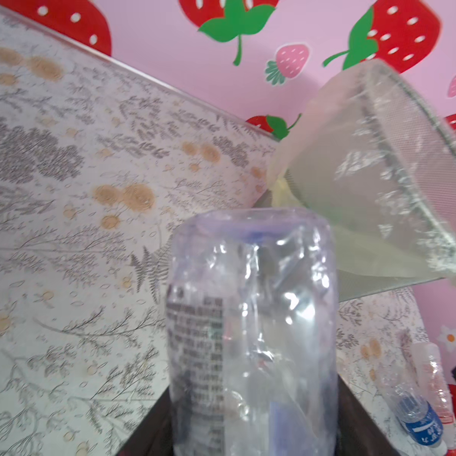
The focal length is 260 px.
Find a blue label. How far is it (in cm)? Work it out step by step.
Position in the image: (425, 429)
Edges: (412, 437), (439, 419)
Span in the image = √((439 − 412)² + (437 − 419)²) = 32 px
Real span ≈ 5.6 cm
Depth = focal length × real span ÷ span in the image = 260 × 5.6 ÷ 32 = 45.5 cm
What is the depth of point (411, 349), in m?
0.57
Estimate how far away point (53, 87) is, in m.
0.36
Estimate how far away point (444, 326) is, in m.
0.70
